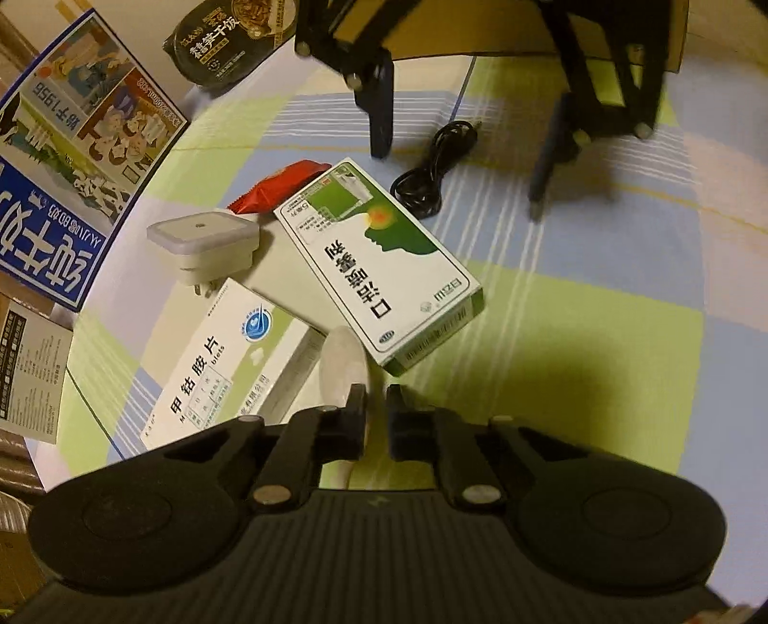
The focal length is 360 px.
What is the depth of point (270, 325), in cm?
16.6
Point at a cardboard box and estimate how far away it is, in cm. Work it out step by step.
Position in the image: (401, 291)
Edge pixels: (332, 297), (422, 226)
Size in pixels = √((422 − 332)² + (297 − 226)²) = 115 px
True size ≈ 5.2 cm
Distance = focal length × true size / size in pixels = 360 × 5.2 / 115 = 16.3 cm
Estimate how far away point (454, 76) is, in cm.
24.0
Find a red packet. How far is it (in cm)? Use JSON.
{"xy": [283, 183], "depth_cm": 20.7}
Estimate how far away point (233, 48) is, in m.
0.33
